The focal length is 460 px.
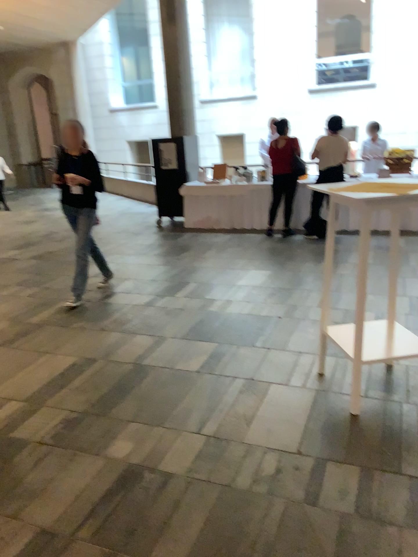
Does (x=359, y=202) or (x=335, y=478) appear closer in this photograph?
(x=335, y=478)

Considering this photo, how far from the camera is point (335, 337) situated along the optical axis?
8.69ft

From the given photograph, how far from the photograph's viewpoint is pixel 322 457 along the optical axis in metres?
2.20

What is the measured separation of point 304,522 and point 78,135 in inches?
149

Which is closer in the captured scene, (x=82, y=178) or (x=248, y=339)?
(x=248, y=339)

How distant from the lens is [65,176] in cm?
437

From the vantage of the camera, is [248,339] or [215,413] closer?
[215,413]

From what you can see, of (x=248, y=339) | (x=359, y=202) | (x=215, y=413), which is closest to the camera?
(x=359, y=202)

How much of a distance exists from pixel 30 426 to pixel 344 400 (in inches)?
69.7

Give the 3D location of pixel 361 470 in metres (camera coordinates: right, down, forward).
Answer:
(0.69, 0.87, 2.10)

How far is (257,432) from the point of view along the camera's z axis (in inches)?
94.8

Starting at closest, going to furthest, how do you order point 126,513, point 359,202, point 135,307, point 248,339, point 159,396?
point 126,513 → point 359,202 → point 159,396 → point 248,339 → point 135,307

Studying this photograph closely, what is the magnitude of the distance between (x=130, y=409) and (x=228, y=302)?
1.79 metres

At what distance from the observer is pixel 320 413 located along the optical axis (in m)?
2.53

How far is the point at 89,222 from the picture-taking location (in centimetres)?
464

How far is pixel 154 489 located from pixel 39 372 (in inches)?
58.8

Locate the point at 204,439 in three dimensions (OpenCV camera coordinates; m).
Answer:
(-0.03, 0.84, 2.38)

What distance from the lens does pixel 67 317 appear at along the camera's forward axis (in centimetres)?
414

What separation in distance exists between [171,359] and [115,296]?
158cm

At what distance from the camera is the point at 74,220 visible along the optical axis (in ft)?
15.0

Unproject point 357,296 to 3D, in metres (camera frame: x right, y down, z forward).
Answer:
(0.76, 0.10, 2.40)

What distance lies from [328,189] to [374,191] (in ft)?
0.91

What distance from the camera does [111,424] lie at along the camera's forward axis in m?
2.56
